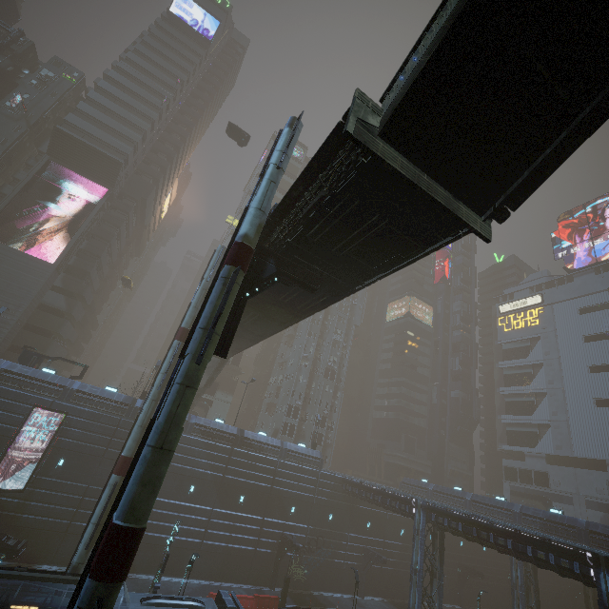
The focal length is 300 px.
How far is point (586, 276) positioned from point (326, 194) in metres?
77.4

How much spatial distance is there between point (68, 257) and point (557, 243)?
316 ft

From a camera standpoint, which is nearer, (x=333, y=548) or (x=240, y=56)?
(x=333, y=548)

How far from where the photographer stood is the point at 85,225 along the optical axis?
145ft

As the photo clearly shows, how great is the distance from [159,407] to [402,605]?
46974 mm

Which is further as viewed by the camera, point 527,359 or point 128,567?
point 527,359

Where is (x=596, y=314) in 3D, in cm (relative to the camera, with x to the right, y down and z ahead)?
(5552, 190, 5797)

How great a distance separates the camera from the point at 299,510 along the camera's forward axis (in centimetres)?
3647

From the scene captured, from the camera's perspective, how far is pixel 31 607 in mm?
13031

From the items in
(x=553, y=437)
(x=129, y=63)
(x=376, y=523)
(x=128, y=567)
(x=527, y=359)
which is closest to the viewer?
(x=128, y=567)

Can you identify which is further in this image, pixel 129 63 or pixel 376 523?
pixel 129 63

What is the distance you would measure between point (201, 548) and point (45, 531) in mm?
13652

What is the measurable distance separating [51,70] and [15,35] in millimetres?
5234

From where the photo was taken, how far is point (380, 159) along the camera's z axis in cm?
776

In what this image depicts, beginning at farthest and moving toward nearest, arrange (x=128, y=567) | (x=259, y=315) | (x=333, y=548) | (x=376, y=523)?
(x=376, y=523) > (x=333, y=548) > (x=259, y=315) > (x=128, y=567)

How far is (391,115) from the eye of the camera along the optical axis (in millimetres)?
7621

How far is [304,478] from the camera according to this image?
37719 mm

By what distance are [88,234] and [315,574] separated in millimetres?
55395

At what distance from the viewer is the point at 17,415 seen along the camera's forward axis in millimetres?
27078

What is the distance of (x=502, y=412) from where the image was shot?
223ft

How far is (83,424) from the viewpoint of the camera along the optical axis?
2897cm

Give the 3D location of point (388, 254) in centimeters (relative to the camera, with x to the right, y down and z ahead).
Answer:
(319, -189, 1155)

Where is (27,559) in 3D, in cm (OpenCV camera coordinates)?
(-2272, 2092, 2494)
